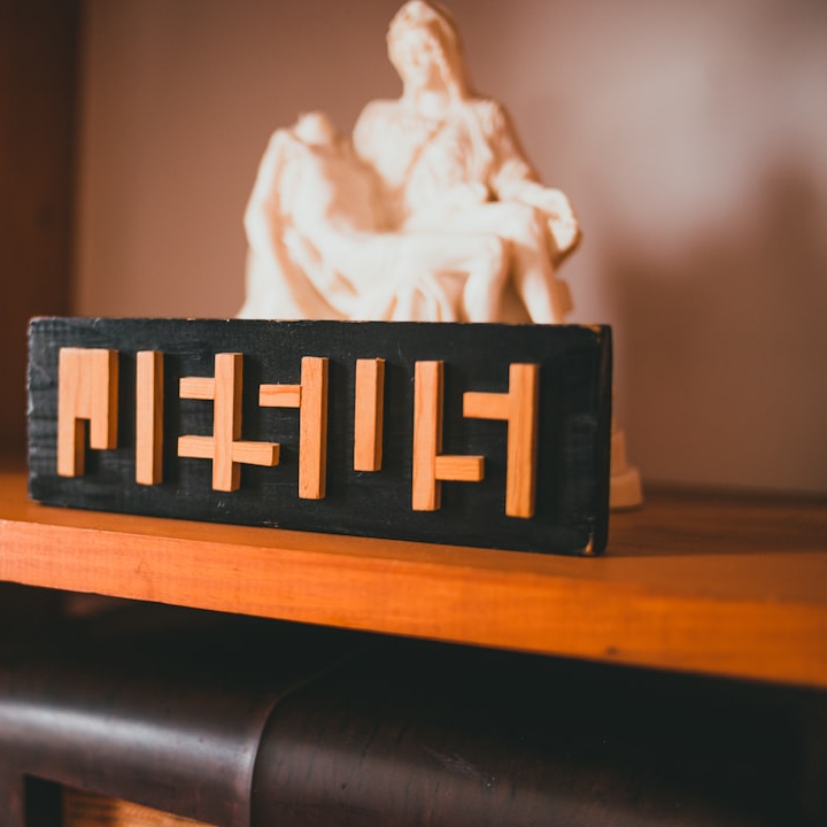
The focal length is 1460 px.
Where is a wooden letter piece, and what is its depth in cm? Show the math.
Location: (517, 432)
Edges: (509, 365), (523, 517)
Apparent span = √((523 − 509)² + (517 − 365)²) = 153 px
Real span ≈ 5.3 cm
Distance from the camera = focal length × real span / apparent span = 1460 × 5.3 / 153 = 50.6 cm
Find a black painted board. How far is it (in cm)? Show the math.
Location: (346, 486)
Edges: (33, 411), (609, 441)
Apparent span = √((609 − 33)² + (441 − 411)²) = 577 px
Real span ≈ 21.2 cm
Distance from the camera = focal length × real span / apparent span = 1460 × 21.2 / 577 = 53.6 cm
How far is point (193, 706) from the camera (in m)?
0.616
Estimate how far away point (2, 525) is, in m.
0.566
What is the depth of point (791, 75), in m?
0.750
